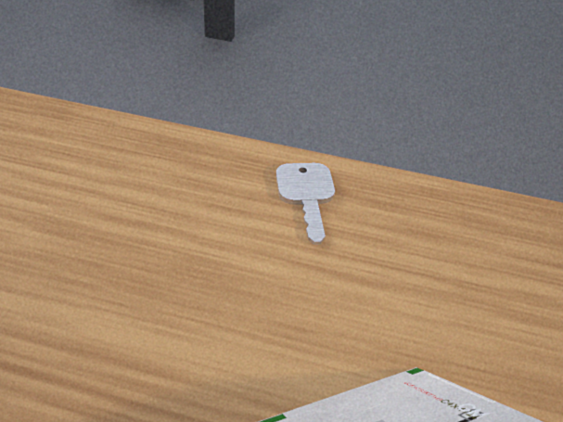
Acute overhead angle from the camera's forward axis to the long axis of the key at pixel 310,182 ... 9 degrees
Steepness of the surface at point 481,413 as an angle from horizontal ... 44 degrees
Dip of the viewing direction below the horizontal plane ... 44 degrees
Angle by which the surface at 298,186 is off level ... 0 degrees
